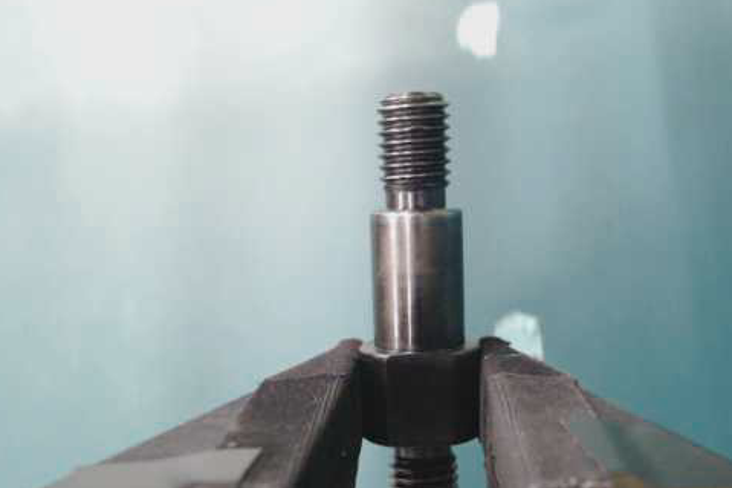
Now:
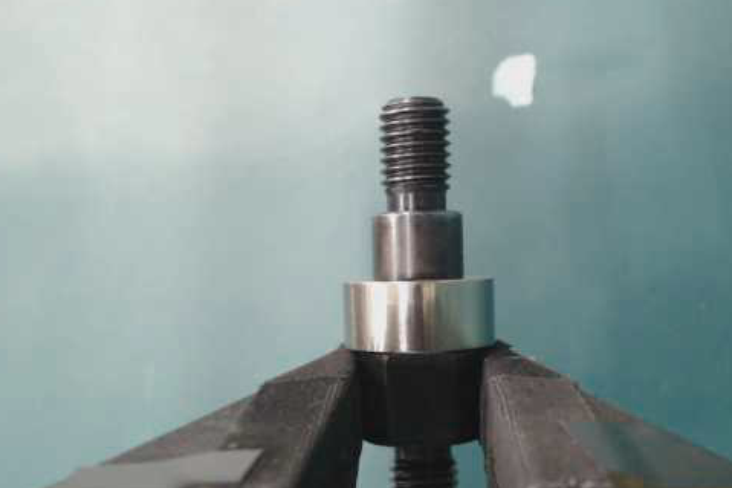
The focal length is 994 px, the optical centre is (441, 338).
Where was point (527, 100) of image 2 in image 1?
[491, 51]
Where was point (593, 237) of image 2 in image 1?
[554, 181]
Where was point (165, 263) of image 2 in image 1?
[143, 207]
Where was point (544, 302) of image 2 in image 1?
[507, 242]
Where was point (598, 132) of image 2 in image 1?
[560, 81]
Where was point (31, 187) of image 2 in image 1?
[12, 135]
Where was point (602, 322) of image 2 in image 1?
[562, 260]
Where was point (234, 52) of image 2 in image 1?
[209, 5]
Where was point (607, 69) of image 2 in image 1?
[569, 21]
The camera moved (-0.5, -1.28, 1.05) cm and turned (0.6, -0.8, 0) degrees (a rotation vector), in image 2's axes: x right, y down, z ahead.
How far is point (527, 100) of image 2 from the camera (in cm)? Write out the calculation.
In image 1: (491, 51)
Lens distortion: small
Without the rotation = (491, 51) rotated by (-0.6, 0.8, 0) degrees = (505, 62)
Shift in y = 62 − 100 = -38 px
Pixels from centre = 62 − 338 = -276 px
Depth = (focal length × move down − pixels from centre × move ahead) / shift = (994 × (-1.28) − (-276) × 1.05) / (-38) = (-1272.32 − (-289.8)) / (-38) = -982.52 / (-38) = 25.9 cm
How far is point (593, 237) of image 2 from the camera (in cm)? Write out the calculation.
In image 1: (554, 181)
Lens distortion: small
Without the rotation = (554, 181) rotated by (-0.6, 0.8, 0) degrees = (568, 191)
Shift in y = 191 − 237 = -46 px
Pixels from centre = 191 − 338 = -147 px
Depth = (focal length × move down − pixels from centre × move ahead) / shift = (994 × (-1.28) − (-147) × 1.05) / (-46) = (-1272.32 − (-154.35)) / (-46) = -1117.97 / (-46) = 24.3 cm
